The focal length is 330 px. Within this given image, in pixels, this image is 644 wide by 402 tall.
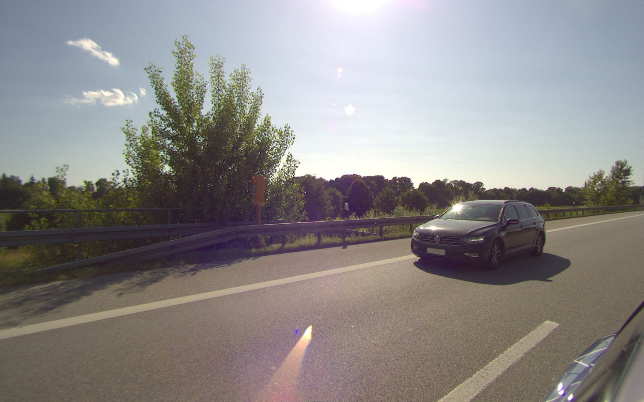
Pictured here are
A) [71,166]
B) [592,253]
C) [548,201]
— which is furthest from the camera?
[548,201]

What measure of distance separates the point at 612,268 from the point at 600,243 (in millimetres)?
5120

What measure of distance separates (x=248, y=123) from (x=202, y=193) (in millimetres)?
2744

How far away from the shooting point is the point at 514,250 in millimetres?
7515

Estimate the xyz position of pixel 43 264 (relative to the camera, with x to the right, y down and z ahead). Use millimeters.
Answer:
(-5786, 1376, 7034)

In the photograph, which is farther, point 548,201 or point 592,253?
point 548,201

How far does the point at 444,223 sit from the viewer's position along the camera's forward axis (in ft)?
25.6

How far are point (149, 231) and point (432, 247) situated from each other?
7.05 meters

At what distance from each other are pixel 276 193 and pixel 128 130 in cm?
532

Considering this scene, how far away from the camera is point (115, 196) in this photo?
9.64 metres

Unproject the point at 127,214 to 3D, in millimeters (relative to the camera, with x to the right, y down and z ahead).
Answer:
(-4866, 431, 8546)

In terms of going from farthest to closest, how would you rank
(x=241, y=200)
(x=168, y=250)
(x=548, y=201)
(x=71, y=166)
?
1. (x=548, y=201)
2. (x=241, y=200)
3. (x=71, y=166)
4. (x=168, y=250)

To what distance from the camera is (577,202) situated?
29.0 meters

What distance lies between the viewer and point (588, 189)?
52547 millimetres

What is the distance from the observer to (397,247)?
9738 mm

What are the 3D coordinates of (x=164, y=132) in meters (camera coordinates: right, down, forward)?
(-4.90, -2.00, 10.63)

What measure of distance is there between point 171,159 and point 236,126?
3.26 m

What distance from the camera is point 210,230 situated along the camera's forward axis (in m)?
9.66

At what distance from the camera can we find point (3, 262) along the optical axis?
7.29 metres

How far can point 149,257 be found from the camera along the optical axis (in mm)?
7071

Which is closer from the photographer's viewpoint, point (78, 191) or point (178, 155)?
point (78, 191)

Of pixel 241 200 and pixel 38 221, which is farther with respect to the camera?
pixel 241 200

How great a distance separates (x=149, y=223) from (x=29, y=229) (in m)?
2.46
